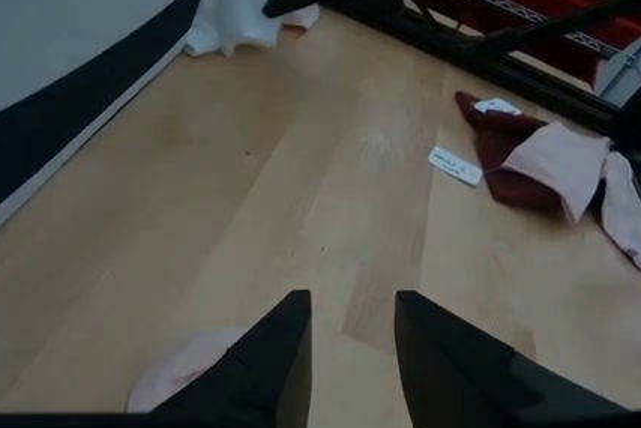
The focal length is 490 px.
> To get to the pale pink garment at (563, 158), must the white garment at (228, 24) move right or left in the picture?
right
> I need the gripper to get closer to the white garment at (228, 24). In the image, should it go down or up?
up
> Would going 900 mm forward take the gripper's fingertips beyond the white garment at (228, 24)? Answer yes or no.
Yes.
